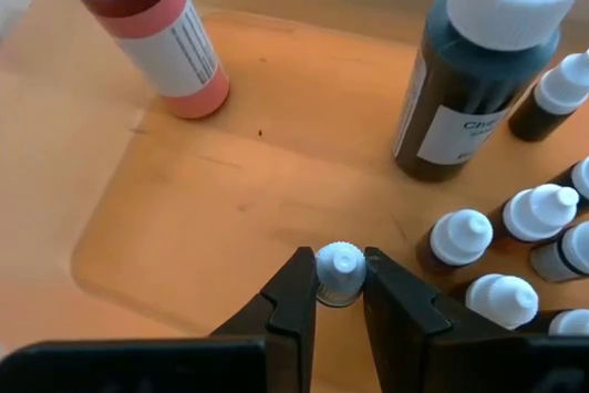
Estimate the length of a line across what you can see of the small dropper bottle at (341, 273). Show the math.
Actual size ≈ 1.9 cm
Edges: (341, 241), (341, 307)
Size in pixels = 307 - 241 = 66 px
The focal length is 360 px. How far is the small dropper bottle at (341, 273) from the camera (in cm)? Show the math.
Depth = focal length * actual size / size in pixels = 360 * 1.9 / 66 = 10.4 cm
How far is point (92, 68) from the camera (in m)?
0.20
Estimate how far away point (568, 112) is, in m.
0.14
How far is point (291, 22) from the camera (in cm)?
19.6
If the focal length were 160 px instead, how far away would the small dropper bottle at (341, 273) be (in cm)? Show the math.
Depth = focal length * actual size / size in pixels = 160 * 1.9 / 66 = 4.6 cm
